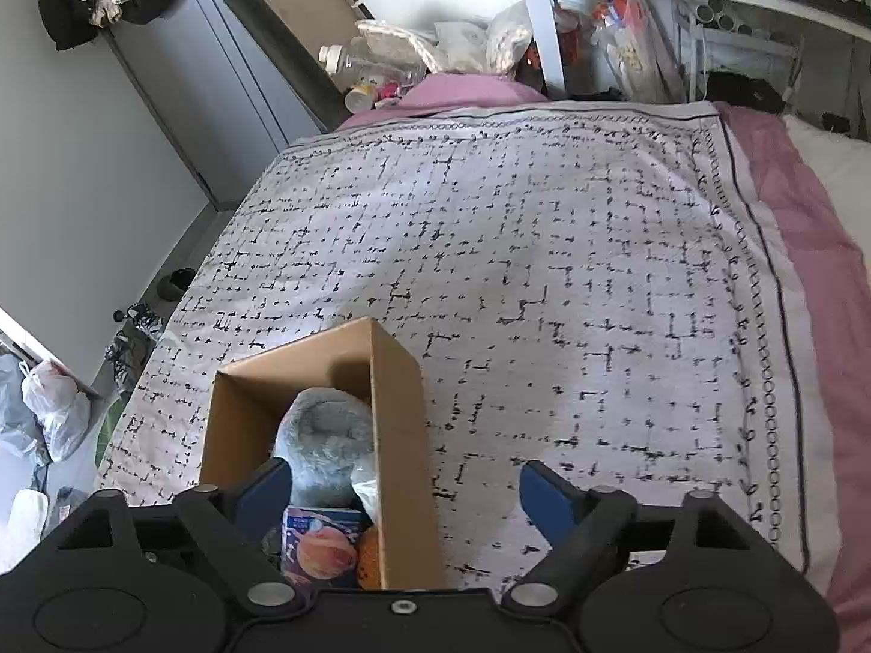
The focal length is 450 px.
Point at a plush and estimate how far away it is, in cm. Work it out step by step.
Position in the image: (325, 431)
Edges: (275, 439), (364, 457)
Size in pixels = √((364 − 275)² + (457 − 439)²) = 91 px
Real size ≈ 6.3 cm
Distance = focal length × real size ÷ size in pixels = 450 × 6.3 ÷ 91 = 31.2 cm
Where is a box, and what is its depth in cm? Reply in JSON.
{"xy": [355, 358], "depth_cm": 34.6}
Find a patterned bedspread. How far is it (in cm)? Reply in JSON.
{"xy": [589, 285], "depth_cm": 38.0}
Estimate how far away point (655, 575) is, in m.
0.055
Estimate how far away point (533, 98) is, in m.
0.660
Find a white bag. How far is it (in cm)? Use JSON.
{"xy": [62, 410], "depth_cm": 112.6}
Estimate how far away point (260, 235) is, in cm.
61.1
